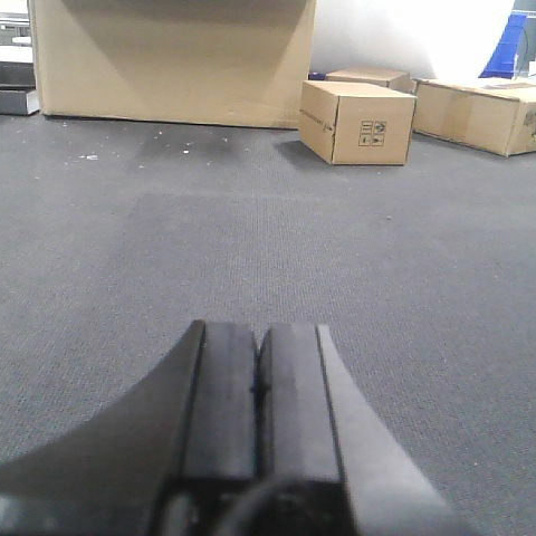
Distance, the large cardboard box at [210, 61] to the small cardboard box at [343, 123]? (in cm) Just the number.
29.1
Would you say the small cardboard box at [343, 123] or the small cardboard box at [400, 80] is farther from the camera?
small cardboard box at [400, 80]
